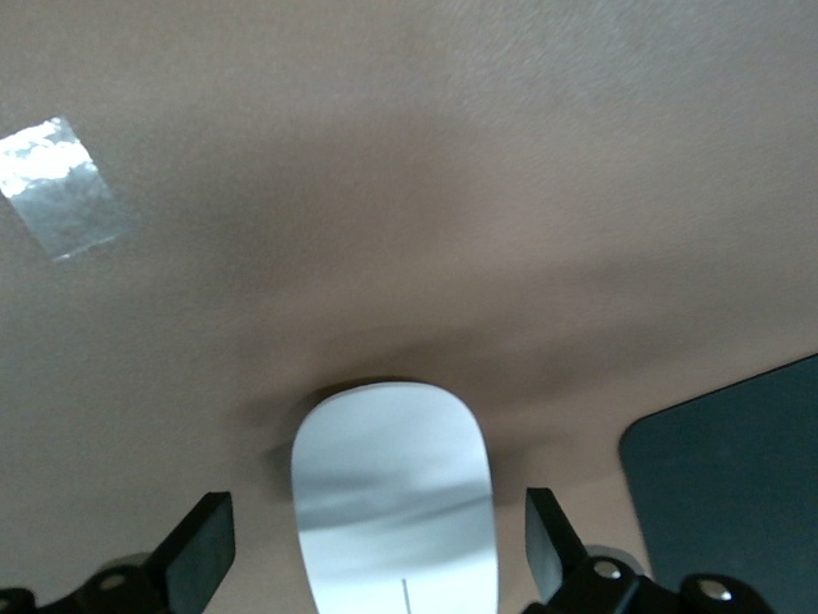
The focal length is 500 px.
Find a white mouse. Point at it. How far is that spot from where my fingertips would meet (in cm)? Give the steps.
Where the fingertips would meet: pixel (381, 499), depth: about 16.4 cm
White mouse: pixel (393, 479), depth: about 14.7 cm
Ahead = object depth - fingertip depth = 14.7 - 16.4 = -1.7 cm
Right of the fingertips: about 0.4 cm
Down from the fingertips: about -1.3 cm
Straight-line distance = sqrt(ahead^2 + right^2 + down^2) = sqrt((-1.7)^2 + 0.4^2 + (-1.3)^2) = 2.2 cm
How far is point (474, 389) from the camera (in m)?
0.16
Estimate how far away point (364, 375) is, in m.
0.15
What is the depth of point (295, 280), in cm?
14.0
